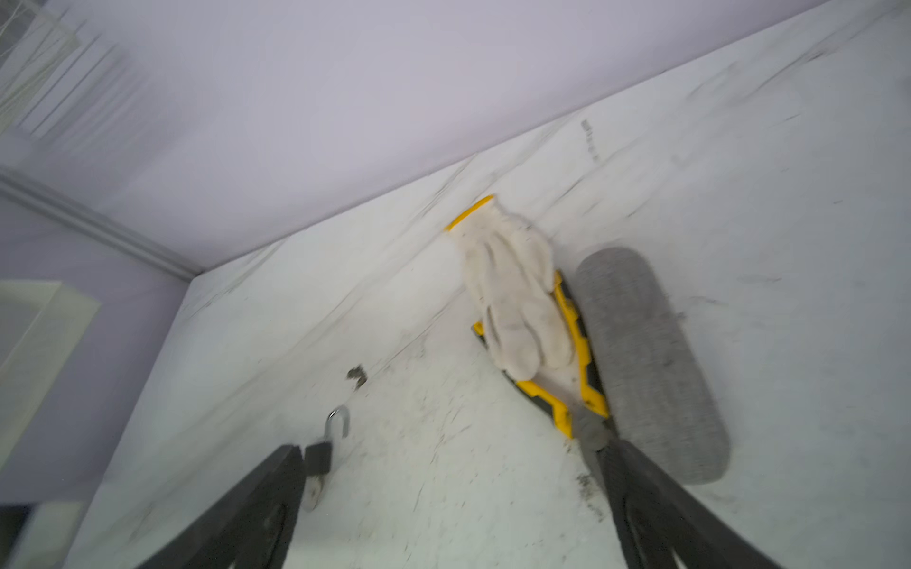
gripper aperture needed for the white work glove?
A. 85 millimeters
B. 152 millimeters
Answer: A.
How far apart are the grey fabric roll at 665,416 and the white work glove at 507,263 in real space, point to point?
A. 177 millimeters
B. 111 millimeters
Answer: A.
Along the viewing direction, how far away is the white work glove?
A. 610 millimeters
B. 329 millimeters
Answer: B.
